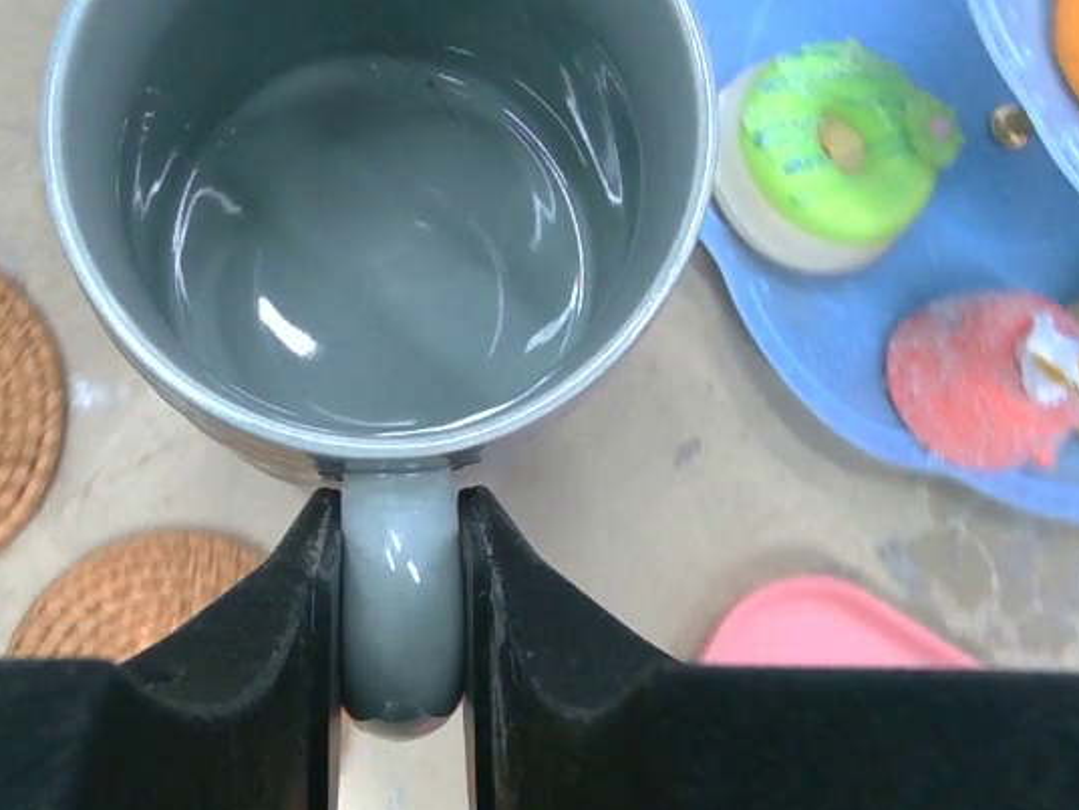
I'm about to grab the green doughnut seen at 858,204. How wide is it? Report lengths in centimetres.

around 6 cm

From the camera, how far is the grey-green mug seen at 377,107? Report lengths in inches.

around 6 in

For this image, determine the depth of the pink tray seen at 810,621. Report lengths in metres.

around 0.27 m

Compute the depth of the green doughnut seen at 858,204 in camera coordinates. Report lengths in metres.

around 0.25 m

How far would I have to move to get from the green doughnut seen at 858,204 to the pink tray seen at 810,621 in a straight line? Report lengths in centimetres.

around 12 cm

